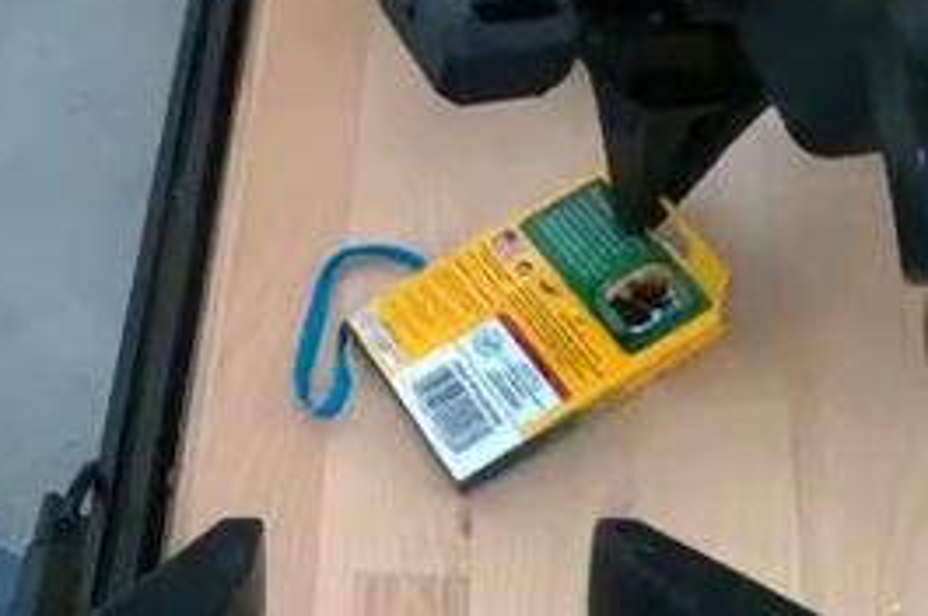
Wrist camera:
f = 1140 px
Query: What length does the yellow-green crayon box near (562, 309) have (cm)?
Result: 10.8 cm
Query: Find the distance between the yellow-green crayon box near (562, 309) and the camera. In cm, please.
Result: 35.9 cm
